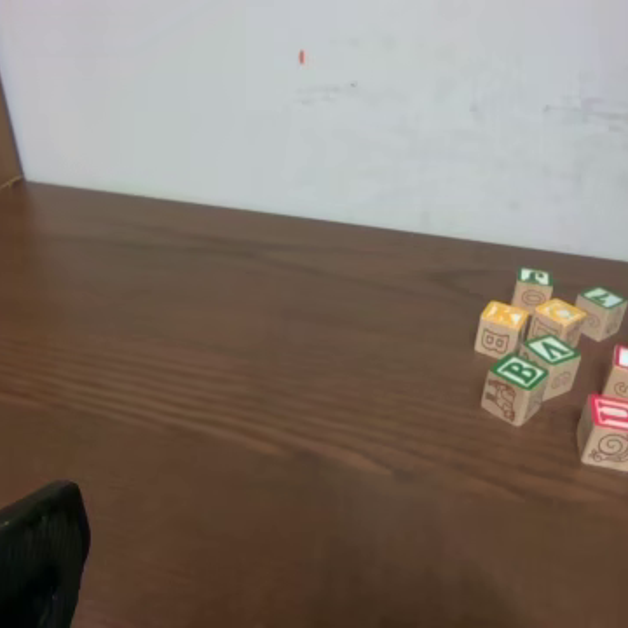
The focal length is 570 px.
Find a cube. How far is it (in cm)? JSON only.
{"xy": [611, 433], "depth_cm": 32.3}
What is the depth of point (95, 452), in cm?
32.2
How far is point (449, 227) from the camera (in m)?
0.616
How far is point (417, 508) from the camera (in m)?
0.303
